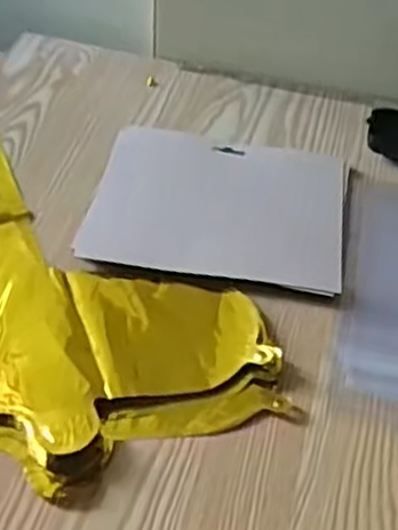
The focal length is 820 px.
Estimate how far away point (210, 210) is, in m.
0.638
